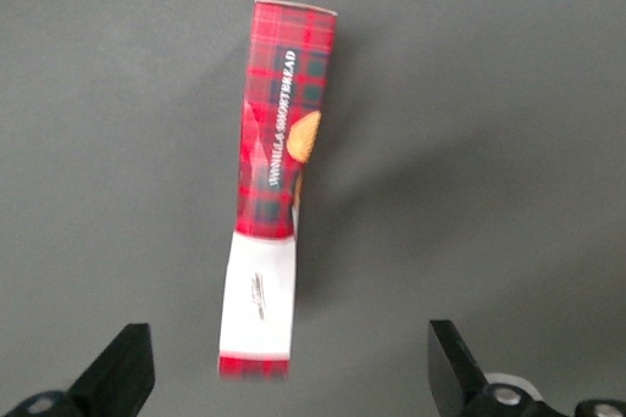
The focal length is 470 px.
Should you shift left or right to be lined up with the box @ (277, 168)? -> Left for the box @ (277, 168).
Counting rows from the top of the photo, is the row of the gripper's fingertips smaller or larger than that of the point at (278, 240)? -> The row number is larger for the gripper's fingertips.
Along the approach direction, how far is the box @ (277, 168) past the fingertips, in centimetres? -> Around 9.6cm forward.
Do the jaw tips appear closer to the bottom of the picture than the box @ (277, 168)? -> Yes.
